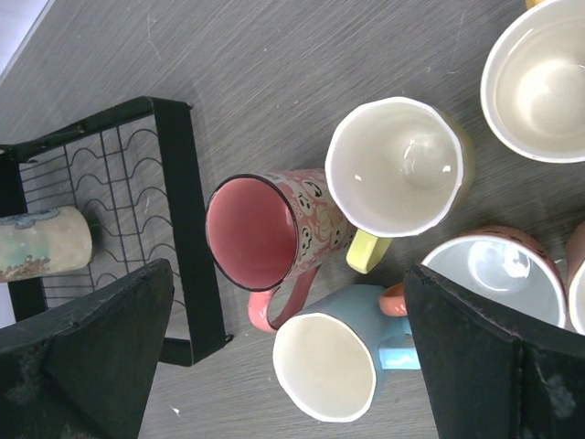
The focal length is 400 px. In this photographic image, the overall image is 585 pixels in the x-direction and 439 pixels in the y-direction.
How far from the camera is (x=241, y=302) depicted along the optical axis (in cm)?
45.9

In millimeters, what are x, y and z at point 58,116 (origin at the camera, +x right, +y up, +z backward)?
(-358, 157, -603)

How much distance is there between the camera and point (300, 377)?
300 millimetres

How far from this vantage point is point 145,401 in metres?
0.123

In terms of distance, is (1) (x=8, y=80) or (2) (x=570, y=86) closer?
(2) (x=570, y=86)

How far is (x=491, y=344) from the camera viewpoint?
0.275 feet

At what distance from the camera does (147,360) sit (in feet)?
0.406

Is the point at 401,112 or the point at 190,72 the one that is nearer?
the point at 401,112

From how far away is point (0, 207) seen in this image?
0.619m

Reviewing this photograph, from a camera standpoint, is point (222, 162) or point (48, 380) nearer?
point (48, 380)

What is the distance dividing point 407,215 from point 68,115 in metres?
0.553

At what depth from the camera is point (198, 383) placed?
521 mm

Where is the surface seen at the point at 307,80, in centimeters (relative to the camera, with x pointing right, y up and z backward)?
(1.4, 13.2, -37.6)

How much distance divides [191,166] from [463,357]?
373 mm

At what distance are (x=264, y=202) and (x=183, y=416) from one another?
16.02 inches

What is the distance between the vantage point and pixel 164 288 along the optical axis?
0.140 meters

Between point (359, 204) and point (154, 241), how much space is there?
32.6 centimetres

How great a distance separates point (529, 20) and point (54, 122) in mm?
640

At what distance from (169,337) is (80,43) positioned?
0.421 meters

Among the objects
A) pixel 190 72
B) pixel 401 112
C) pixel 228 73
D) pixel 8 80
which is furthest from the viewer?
pixel 8 80

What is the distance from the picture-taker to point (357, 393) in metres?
0.272

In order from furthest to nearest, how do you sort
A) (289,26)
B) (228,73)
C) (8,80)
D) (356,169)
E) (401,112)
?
1. (8,80)
2. (228,73)
3. (289,26)
4. (356,169)
5. (401,112)

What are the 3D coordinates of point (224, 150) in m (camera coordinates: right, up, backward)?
(-0.075, 0.076, -0.440)
